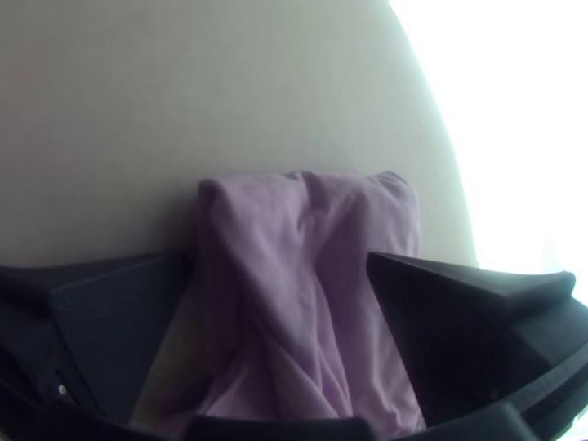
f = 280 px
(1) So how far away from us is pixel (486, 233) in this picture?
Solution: 0.459 m.
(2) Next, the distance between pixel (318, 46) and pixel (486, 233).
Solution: 0.483 m.
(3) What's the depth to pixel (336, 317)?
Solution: 0.116 m.
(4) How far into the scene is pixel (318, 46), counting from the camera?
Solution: 0.183 m.
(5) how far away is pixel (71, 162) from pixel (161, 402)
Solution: 0.103 m.
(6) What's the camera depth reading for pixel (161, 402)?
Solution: 0.089 m.
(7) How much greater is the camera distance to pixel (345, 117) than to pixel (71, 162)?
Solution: 0.109 m.
